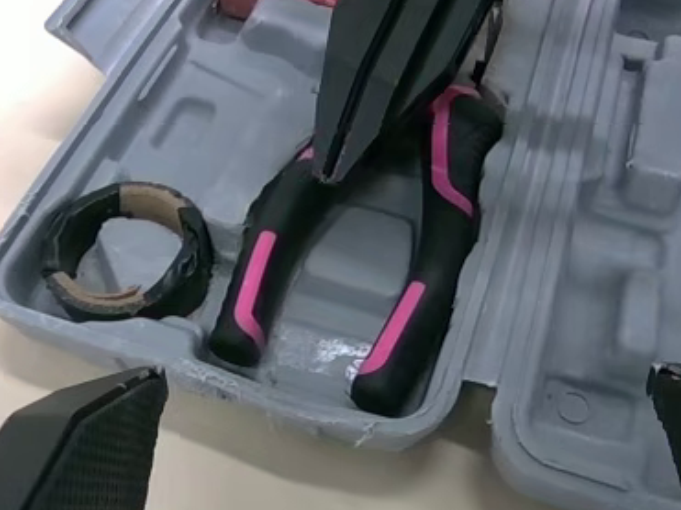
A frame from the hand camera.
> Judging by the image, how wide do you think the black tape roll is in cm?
4 centimetres.
